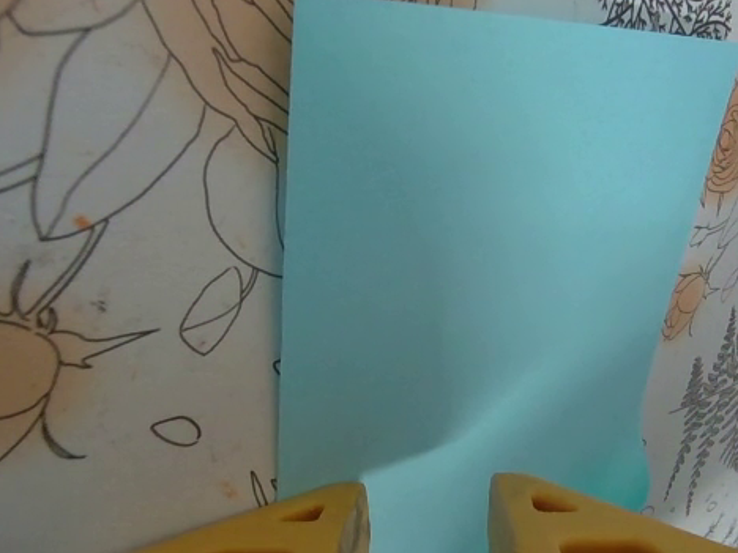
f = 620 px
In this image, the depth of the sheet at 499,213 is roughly 9.0 cm.
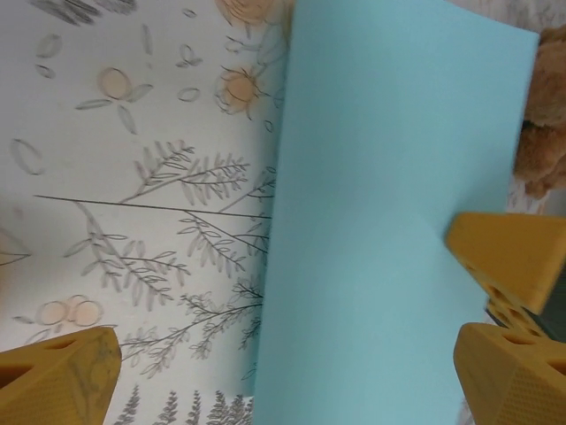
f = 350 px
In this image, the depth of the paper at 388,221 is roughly 13.9 cm.
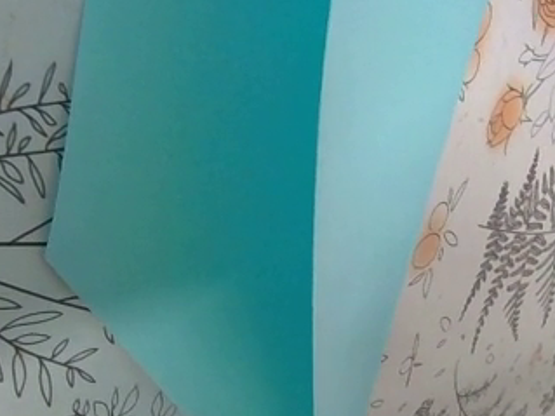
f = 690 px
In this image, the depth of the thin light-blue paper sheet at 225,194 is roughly 8.5 cm.
